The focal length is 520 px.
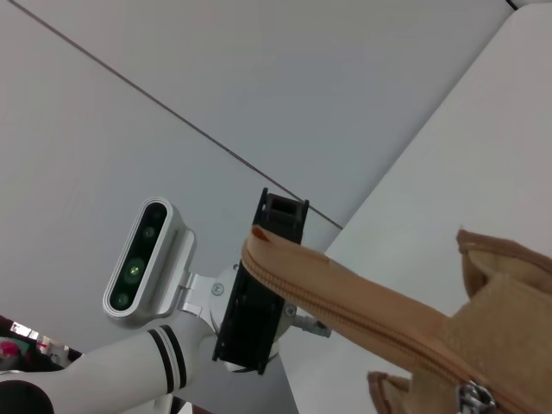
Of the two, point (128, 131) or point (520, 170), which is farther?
point (128, 131)

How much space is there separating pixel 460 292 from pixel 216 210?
14.57 inches

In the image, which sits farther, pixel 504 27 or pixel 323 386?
pixel 504 27

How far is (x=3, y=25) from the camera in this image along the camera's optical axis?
628mm

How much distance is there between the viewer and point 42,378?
0.448 m

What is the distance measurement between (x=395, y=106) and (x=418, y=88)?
1.64 inches

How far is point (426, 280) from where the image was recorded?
0.582 meters

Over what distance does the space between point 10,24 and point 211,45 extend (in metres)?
0.239

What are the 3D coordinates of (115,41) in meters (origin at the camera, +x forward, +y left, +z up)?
(0.660, 0.209, 0.209)

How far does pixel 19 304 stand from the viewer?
2.463 ft

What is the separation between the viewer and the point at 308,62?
2.356 ft

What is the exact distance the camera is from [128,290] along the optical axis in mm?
292

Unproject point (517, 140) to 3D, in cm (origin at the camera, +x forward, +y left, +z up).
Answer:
(58.2, -25.9, 7.5)

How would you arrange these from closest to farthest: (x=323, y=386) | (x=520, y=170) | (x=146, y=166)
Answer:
1. (x=520, y=170)
2. (x=323, y=386)
3. (x=146, y=166)

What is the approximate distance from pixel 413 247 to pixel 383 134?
21.5cm

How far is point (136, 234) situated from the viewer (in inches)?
11.92

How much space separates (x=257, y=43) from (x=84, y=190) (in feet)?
1.003

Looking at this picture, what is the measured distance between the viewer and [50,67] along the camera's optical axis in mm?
654

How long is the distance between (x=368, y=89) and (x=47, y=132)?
0.438m

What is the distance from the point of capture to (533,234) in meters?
0.492

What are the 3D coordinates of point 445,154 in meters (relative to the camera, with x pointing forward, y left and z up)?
(0.681, -0.212, 0.069)

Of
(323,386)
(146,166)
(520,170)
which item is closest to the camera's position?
(520,170)
